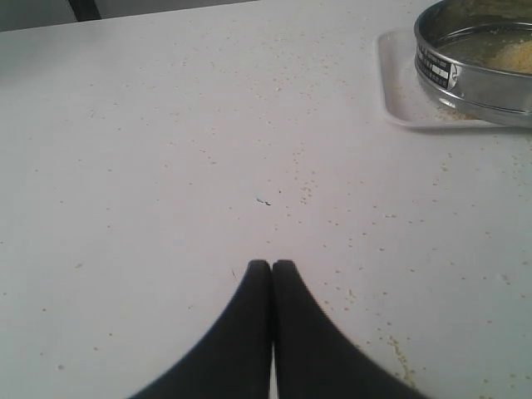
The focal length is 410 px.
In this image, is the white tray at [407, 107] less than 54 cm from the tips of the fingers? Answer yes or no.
Yes
